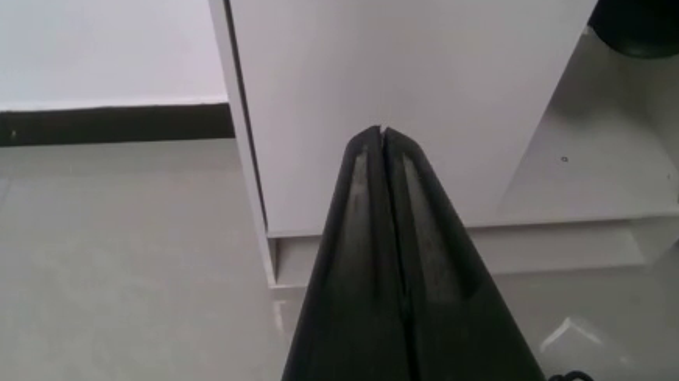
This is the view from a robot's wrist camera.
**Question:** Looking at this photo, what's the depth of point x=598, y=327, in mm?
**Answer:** approximately 533 mm

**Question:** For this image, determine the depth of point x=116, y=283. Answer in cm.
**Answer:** approximately 54.2 cm

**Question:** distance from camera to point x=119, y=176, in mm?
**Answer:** approximately 613 mm

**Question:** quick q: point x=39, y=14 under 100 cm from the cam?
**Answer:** yep

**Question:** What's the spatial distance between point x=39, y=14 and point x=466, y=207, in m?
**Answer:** approximately 0.463 m

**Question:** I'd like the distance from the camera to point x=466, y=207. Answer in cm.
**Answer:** approximately 44.3 cm

